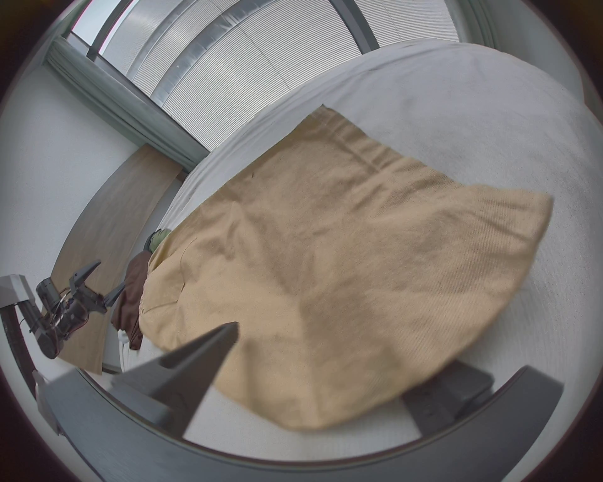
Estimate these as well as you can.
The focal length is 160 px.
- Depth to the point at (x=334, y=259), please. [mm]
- It's about 107 mm away.
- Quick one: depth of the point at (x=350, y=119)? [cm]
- Roughly 18.1 cm from the viewpoint.
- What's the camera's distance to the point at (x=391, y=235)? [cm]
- Looks like 9.0 cm.
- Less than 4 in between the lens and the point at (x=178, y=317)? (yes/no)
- no
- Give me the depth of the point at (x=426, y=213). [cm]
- Roughly 8.2 cm from the viewpoint.
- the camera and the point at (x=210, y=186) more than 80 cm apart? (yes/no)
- no
